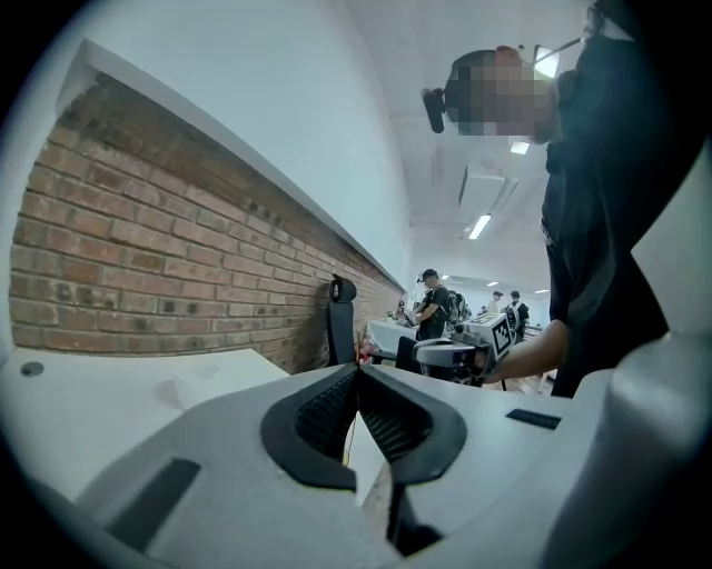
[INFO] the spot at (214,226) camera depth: 0.450 m
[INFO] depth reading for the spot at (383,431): 0.073 m
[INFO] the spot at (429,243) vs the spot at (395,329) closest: The spot at (395,329)
